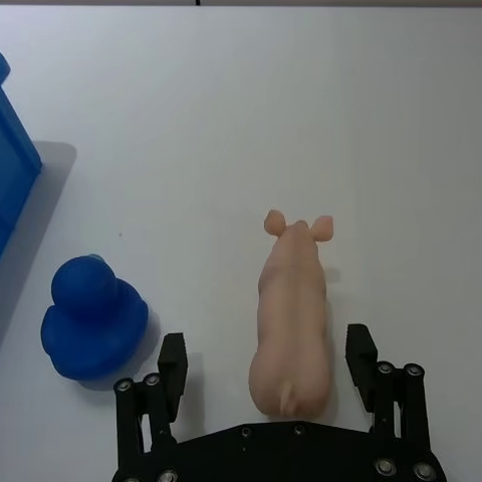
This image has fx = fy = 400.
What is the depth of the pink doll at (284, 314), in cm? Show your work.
Actual size ~ 3.0 cm
Opposite edges: (257, 312), (328, 319)
Size in the image = sqrt((328 - 257)**2 + (319 - 312)**2) = 71 px
Distance from the camera = focal length * actual size / size in the image = 400 * 3.0 / 71 = 16.9 cm
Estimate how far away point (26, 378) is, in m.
0.180
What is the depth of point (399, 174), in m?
0.261
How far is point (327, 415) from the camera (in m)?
0.173
